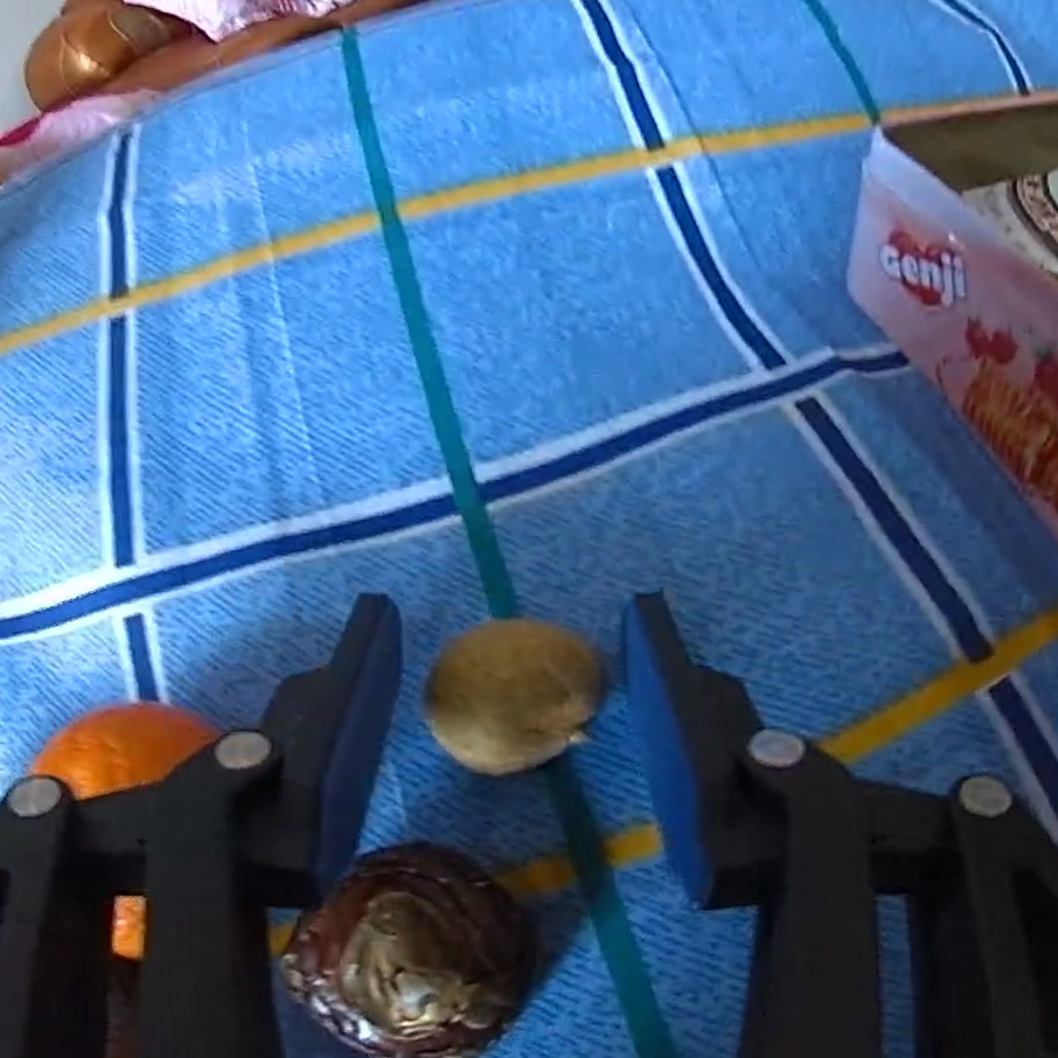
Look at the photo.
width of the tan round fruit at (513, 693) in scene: 2.7 centimeters
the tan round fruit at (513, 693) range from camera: 10.0 centimeters
